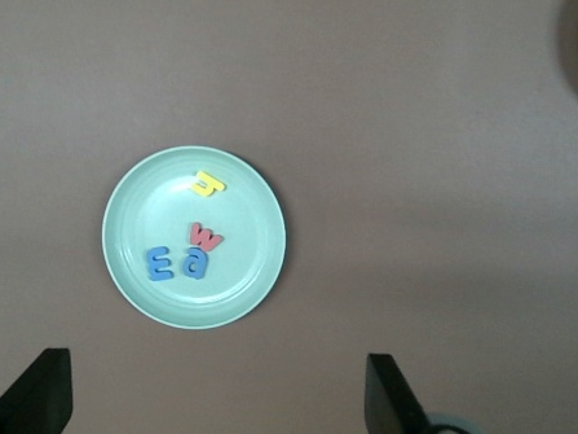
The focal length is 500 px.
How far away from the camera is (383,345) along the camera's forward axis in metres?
0.584

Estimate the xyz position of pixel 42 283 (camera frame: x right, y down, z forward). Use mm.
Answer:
(-286, 77, 563)

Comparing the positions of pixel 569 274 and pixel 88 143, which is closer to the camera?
pixel 88 143

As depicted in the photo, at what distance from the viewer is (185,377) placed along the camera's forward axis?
22.91 inches

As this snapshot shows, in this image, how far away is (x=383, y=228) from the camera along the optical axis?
0.568 metres

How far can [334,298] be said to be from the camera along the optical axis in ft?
1.890

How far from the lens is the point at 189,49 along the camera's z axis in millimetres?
538

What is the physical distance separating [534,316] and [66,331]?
533 mm

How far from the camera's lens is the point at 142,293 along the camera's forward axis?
0.555 metres

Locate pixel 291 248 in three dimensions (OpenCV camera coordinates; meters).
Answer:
(0.002, 0.034, 0.567)

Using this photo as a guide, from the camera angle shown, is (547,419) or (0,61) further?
(547,419)

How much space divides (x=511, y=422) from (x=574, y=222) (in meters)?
0.238

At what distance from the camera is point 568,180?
0.569 meters

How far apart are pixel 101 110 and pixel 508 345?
1.732ft

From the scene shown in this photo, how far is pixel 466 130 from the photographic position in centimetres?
55.8

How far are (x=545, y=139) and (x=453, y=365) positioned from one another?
27.1cm

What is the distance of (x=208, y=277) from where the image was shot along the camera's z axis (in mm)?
563

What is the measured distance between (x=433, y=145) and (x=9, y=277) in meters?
0.505

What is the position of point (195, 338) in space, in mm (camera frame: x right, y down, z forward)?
(-108, 139, 577)

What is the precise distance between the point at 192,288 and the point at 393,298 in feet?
0.744
